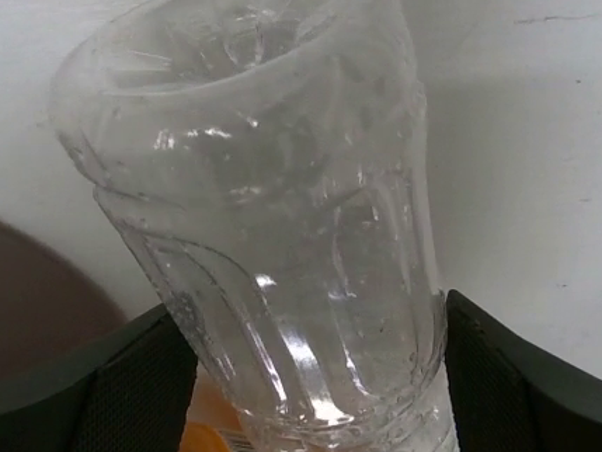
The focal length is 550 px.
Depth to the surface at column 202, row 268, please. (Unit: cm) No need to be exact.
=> 12 cm.
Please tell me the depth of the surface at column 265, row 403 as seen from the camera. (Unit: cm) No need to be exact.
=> 13 cm.
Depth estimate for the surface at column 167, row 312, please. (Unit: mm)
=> 127 mm.
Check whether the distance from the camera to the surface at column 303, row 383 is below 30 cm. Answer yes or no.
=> Yes.
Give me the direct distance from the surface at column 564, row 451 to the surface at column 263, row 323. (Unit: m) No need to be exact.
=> 0.07 m.
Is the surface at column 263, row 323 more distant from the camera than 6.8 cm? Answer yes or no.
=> Yes.
